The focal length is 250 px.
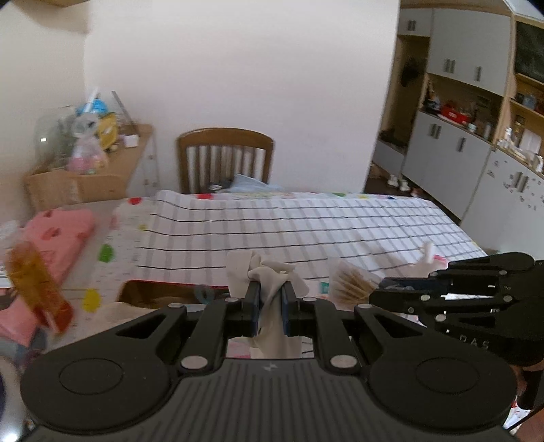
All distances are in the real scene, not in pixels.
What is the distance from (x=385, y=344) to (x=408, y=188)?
3.11m

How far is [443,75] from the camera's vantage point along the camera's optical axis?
1.80 metres

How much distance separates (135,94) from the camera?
0.97 metres

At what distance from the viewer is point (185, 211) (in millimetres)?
589

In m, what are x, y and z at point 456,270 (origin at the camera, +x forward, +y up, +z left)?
(0.175, -0.038, -0.162)

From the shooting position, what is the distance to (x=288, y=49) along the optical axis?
1.04m

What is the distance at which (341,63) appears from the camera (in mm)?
1131

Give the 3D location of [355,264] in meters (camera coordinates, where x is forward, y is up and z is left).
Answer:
(0.511, -0.079, -0.181)

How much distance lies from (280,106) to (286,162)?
327 millimetres

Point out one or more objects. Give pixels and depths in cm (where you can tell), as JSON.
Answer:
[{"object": "wooden chair", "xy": [226, 158], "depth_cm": 124.0}, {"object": "cream cloth", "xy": [269, 272]}, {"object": "checked tablecloth", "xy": [306, 224], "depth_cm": 60.8}, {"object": "red box", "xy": [160, 292], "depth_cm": 34.7}, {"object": "pink cloth", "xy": [58, 235], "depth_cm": 43.5}]

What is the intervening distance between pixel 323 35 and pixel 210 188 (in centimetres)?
100.3

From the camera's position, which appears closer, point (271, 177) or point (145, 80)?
point (145, 80)

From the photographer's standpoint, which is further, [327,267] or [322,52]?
[322,52]

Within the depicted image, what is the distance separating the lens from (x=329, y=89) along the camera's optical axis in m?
1.21

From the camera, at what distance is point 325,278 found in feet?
1.54

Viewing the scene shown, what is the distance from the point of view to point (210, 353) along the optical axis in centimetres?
6.2

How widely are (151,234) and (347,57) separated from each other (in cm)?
131.0

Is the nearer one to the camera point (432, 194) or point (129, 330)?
point (129, 330)
